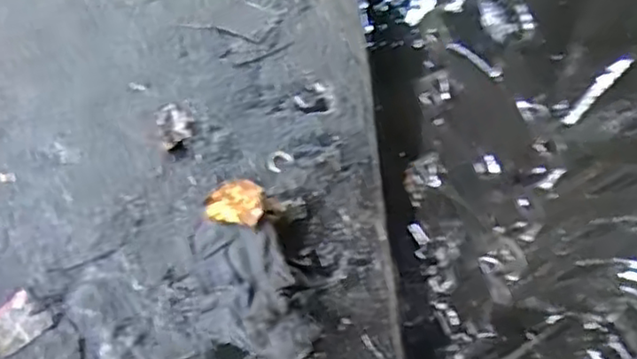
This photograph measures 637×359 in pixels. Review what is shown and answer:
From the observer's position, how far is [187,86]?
74.1 cm

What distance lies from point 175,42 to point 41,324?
13.35 inches

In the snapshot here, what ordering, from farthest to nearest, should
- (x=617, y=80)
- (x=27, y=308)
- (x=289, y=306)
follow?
(x=27, y=308) > (x=289, y=306) > (x=617, y=80)

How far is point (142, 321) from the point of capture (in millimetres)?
597

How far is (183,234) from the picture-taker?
0.641 meters

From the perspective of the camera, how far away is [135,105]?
73.6 centimetres

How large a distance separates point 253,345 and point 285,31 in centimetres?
36.7

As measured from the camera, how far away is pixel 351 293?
0.595m

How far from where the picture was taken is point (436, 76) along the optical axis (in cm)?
38.3

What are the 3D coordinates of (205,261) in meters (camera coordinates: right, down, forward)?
(-0.099, 0.072, 0.616)

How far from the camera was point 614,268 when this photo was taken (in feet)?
1.438

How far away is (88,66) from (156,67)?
0.079 m

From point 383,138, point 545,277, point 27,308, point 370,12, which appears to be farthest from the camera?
point 370,12

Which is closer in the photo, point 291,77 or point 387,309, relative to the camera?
point 387,309

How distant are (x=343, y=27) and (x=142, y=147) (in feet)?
0.839

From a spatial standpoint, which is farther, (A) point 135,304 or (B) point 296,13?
(B) point 296,13

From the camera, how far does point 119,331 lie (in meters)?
0.594

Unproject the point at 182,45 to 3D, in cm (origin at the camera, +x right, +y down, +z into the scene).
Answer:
(-15.1, -14.9, 78.0)

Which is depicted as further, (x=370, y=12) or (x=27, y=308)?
(x=370, y=12)

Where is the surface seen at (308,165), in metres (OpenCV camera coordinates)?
(-0.009, -0.014, 0.678)

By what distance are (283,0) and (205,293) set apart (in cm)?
37.3

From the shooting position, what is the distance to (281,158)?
2.239 ft

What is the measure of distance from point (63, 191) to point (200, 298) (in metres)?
0.187
